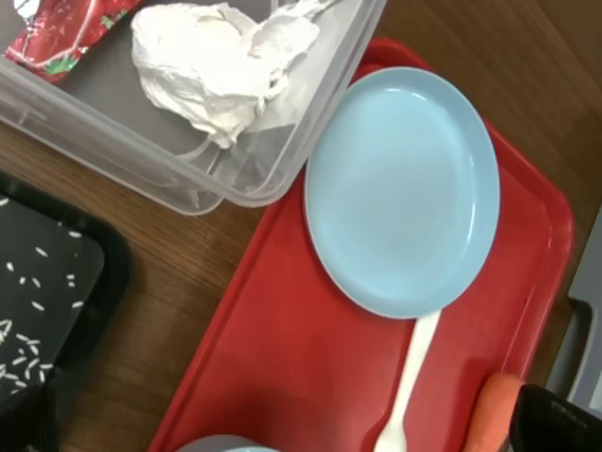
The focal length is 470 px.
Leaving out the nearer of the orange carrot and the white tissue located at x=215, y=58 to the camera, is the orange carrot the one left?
yes

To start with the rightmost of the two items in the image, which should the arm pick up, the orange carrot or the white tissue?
the orange carrot

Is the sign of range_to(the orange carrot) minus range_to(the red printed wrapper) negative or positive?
positive

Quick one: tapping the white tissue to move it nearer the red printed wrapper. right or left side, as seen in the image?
right

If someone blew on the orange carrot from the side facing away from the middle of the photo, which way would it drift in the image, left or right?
left

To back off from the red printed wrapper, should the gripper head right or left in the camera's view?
right

